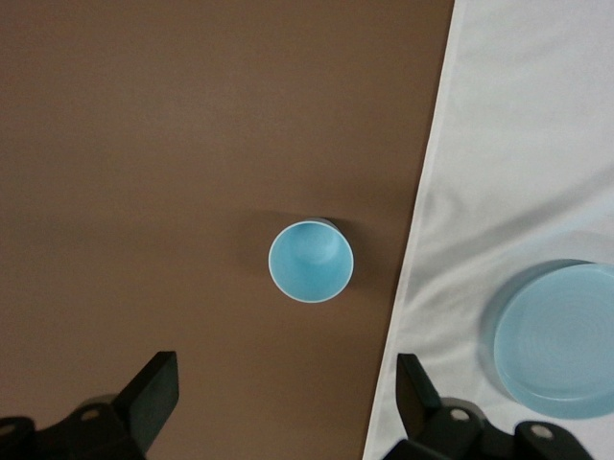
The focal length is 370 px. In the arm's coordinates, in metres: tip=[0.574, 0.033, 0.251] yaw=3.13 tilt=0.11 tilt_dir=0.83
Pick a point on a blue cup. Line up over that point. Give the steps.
Blue cup: at (310, 254)
Going straight down, the gripper lands at: (317, 251)
Gap right in the picture ≈ -0.007 m
Gap up in the picture ≈ -0.003 m
Picture right, in the arm's axes = (cos(yaw), sin(yaw)) = (cos(3.13), sin(3.13)) = (-1.000, 0.012)
Picture up, in the arm's axes = (-sin(yaw), cos(yaw)) = (-0.012, -1.000)
Move = gap right * picture right + gap up * picture up = -0.007 * (-1.000, 0.012) + (-0.003) * (-0.012, -1.000) = (0.007, 0.003) m
Goal = tip + move = (0.574, 0.033) + (0.007, 0.003) = (0.581, 0.036) m
Length of the move = sqrt(0.007^2 + 0.003^2) = 0.008 m
Lined up to begin with (within 0.02 m)? 0.008 < 0.02, so yes
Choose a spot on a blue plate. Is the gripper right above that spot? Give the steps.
Blue plate: at (554, 328)
Going straight down, the gripper lands at: (317, 251)
Gap right in the picture ≈ 0.267 m
Gap up in the picture ≈ -0.092 m
Picture right, in the arm's axes = (cos(yaw), sin(yaw)) = (cos(3.13), sin(3.13)) = (-1.000, 0.012)
Picture up, in the arm's axes = (-sin(yaw), cos(yaw)) = (-0.012, -1.000)
Move = gap right * picture right + gap up * picture up = 0.267 * (-1.000, 0.012) + (-0.092) * (-0.012, -1.000) = (-0.266, 0.095) m
Goal = tip + move = (0.574, 0.033) + (-0.266, 0.095) = (0.308, 0.128) m
Length of the move = sqrt((-0.266)^2 + 0.095^2) = 0.282 m
Lined up (within 0.02 m)? 0.282 >= 0.02, so no
